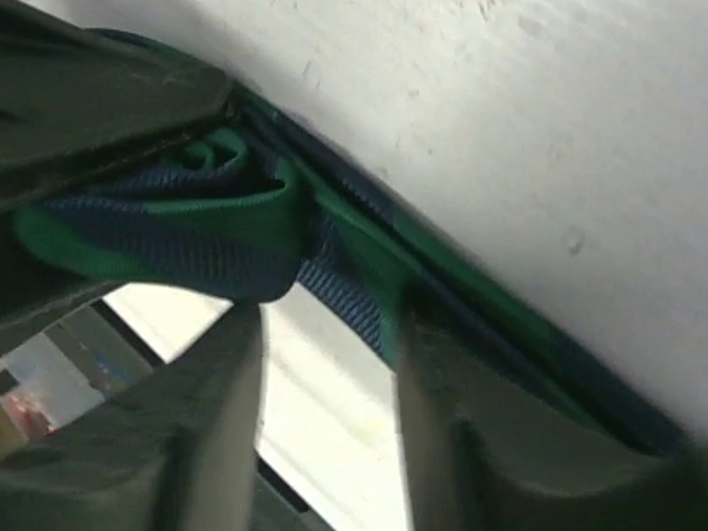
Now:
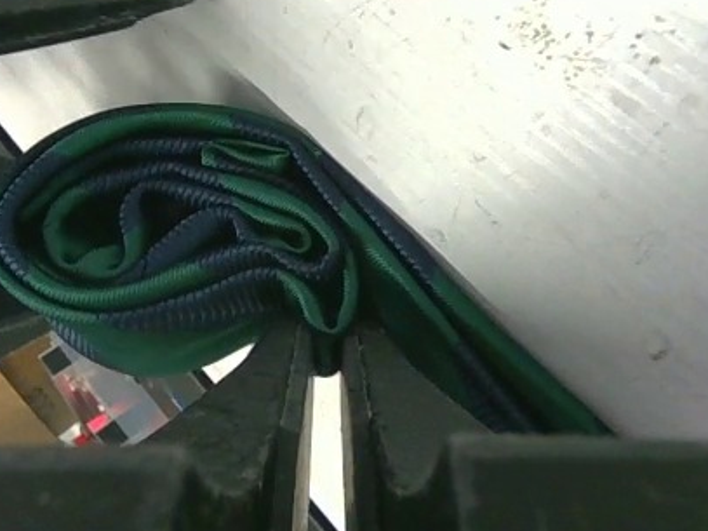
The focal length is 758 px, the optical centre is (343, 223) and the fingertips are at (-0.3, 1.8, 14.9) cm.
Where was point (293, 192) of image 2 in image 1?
[265, 172]
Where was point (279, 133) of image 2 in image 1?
[238, 99]
